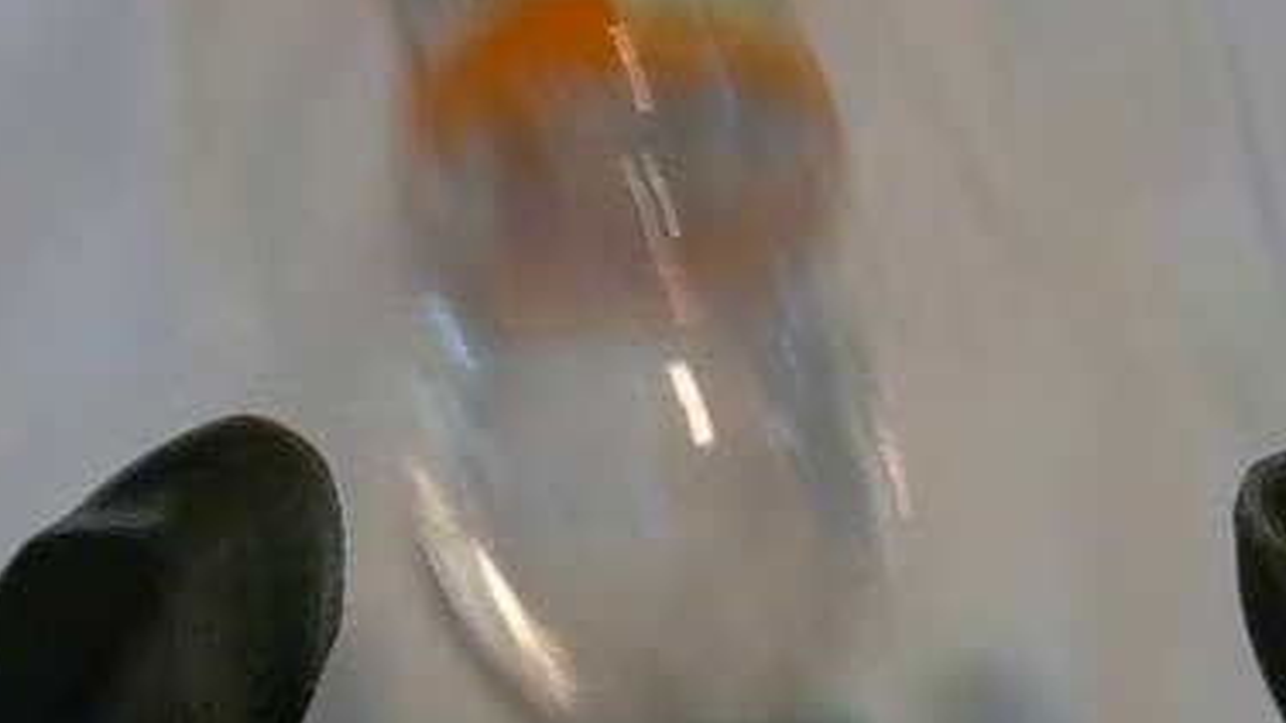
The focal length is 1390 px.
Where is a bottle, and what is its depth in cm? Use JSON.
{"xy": [653, 460], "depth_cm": 16.8}
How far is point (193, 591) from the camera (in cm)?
7.6
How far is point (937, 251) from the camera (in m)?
0.191
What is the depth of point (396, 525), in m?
0.161
